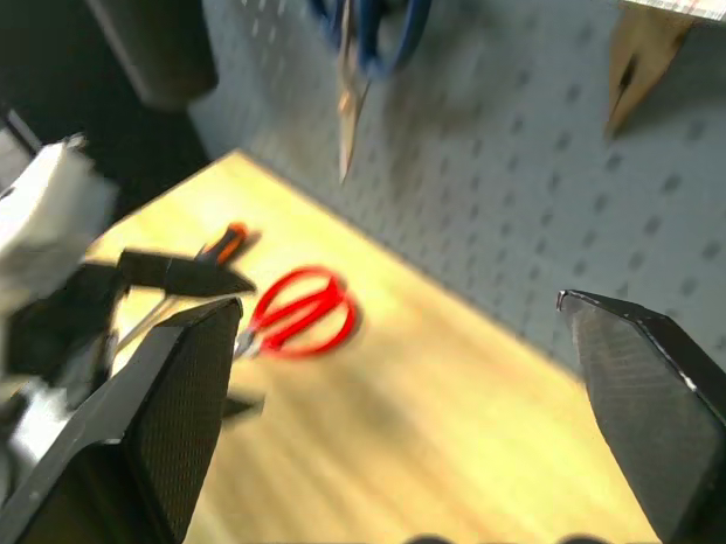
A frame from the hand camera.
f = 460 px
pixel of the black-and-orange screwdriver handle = (221, 242)
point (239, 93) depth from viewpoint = 469 millimetres
